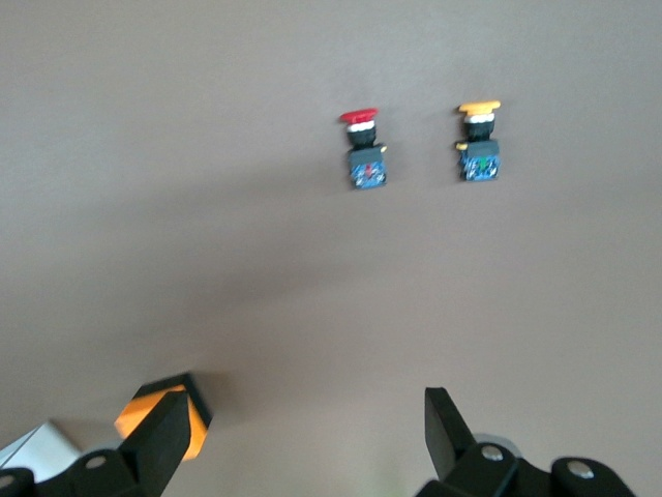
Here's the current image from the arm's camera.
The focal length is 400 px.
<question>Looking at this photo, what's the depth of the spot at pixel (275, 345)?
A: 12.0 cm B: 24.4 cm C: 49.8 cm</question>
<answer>C: 49.8 cm</answer>
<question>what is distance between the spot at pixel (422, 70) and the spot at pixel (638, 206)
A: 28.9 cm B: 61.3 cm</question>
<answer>A: 28.9 cm</answer>
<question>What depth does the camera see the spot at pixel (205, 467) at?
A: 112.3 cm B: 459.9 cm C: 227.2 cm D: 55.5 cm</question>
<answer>D: 55.5 cm</answer>
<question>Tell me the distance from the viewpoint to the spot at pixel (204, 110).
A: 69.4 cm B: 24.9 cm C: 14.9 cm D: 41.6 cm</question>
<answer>D: 41.6 cm</answer>
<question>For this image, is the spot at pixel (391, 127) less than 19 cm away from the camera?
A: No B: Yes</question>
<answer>A: No</answer>
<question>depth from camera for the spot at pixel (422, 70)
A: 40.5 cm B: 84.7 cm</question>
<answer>A: 40.5 cm</answer>
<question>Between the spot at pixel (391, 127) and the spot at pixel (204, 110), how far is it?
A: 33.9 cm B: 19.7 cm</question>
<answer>B: 19.7 cm</answer>
